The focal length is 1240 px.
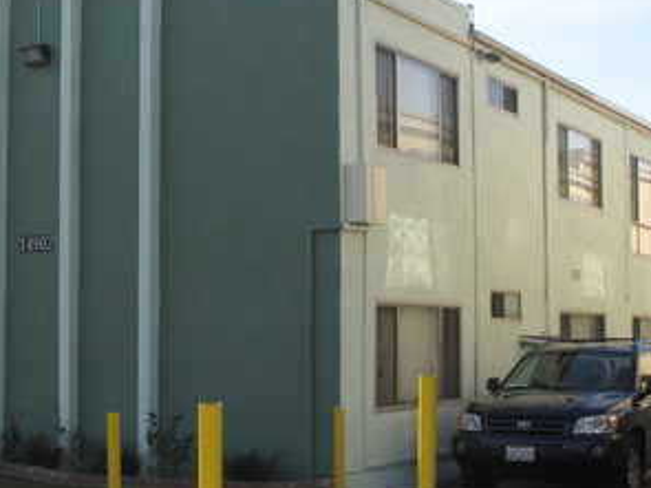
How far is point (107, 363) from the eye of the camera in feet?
50.4

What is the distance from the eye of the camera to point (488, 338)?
18.3 m

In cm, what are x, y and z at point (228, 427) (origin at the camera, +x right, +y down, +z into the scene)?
(-115, 217, 1458)

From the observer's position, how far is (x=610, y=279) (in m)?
23.9

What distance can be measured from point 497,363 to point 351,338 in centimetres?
498

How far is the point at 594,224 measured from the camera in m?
23.3

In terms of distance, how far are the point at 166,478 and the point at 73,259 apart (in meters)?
3.04

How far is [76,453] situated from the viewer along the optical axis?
594 inches

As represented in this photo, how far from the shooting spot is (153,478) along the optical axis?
14.4 metres

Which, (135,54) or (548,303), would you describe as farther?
(548,303)

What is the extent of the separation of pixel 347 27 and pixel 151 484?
5720 mm

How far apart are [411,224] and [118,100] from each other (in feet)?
13.2

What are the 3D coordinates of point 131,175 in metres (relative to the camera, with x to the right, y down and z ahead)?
(-2.43, -0.86, 15.37)

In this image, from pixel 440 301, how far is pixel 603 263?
313 inches

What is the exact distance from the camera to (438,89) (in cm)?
1704

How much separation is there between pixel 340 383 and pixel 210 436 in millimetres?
7648

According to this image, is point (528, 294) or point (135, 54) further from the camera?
point (528, 294)

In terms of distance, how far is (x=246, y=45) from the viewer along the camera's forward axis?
48.3 feet

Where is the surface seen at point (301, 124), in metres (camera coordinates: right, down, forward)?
(-0.29, -1.38, 14.36)

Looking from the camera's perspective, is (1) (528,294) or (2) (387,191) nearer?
(2) (387,191)

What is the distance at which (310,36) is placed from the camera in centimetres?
1432
